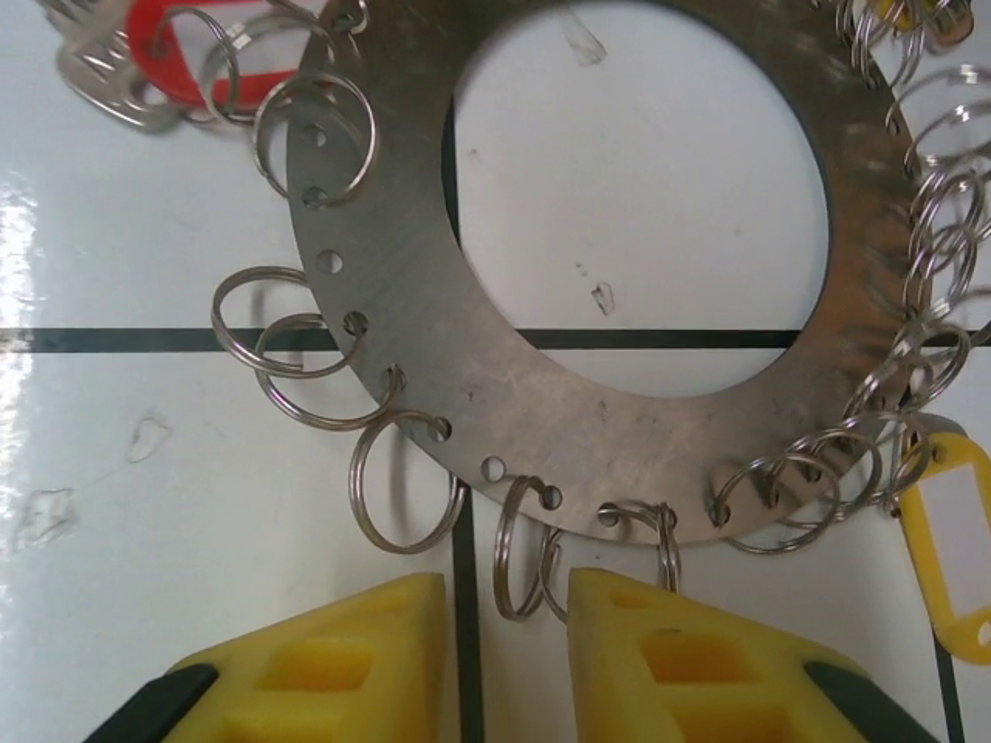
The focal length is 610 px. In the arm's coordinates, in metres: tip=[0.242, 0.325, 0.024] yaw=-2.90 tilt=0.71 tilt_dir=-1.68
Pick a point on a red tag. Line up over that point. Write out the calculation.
Red tag: at (163, 62)
Where the gripper would land: (491, 594)
Gap right in the image ≈ -0.056 m
Gap up in the image ≈ 0.089 m
Image right, in the arm's axes = (cos(yaw), sin(yaw)) = (cos(-2.90), sin(-2.90)) = (-0.971, -0.239)
Image up, in the arm's axes = (-sin(yaw), cos(yaw)) = (0.239, -0.971)
Move = gap right * image right + gap up * image up = -0.056 * (-0.971, -0.239) + 0.089 * (0.239, -0.971) = (0.076, -0.073) m
Target = tip + move = (0.242, 0.325) + (0.076, -0.073) = (0.318, 0.252) m
Distance to move = sqrt(0.076^2 + (-0.073)^2) = 0.105 m
Already lined up (within 0.02 m)? 0.105 >= 0.02, so no
